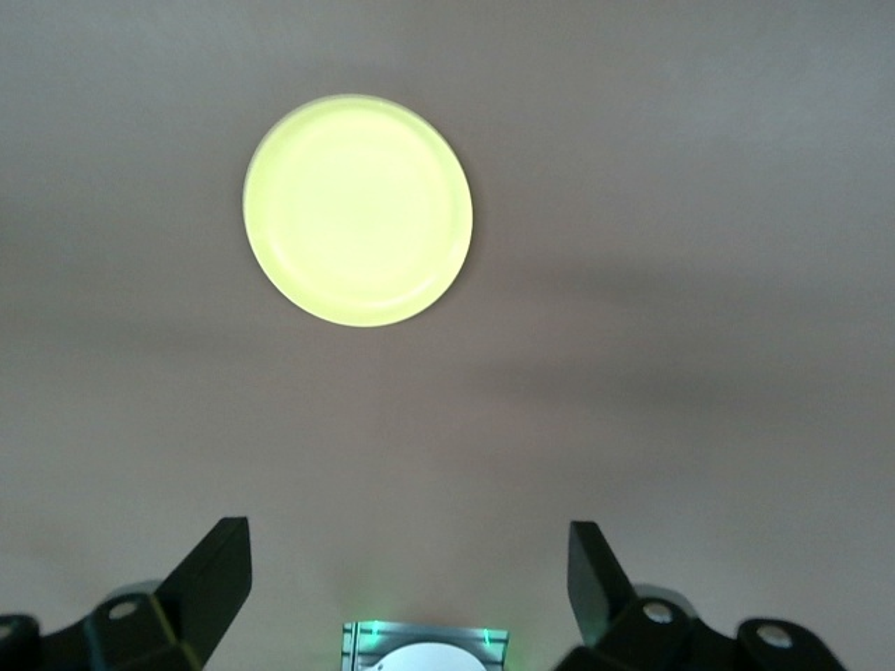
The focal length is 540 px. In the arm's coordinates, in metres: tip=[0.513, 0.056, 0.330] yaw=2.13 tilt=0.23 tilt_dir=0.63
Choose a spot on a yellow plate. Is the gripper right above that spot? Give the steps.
Yellow plate: at (358, 203)
Going straight down, the gripper lands at: (428, 281)
Error right in the image ~ -0.056 m
Error up in the image ~ 0.066 m
Image right, in the arm's axes = (cos(yaw), sin(yaw)) = (cos(2.13), sin(2.13)) = (-0.531, 0.848)
Image up, in the arm's axes = (-sin(yaw), cos(yaw)) = (-0.848, -0.531)
Move = error right * image right + error up * image up = -0.056 * (-0.531, 0.848) + 0.066 * (-0.848, -0.531) = (-0.026, -0.083) m
Target = tip + move = (0.513, 0.056) + (-0.026, -0.083) = (0.487, -0.027) m
Distance to move = sqrt((-0.026)**2 + (-0.083)**2) = 0.087 m
Lined up (within 0.02 m)? 0.087 >= 0.02, so no
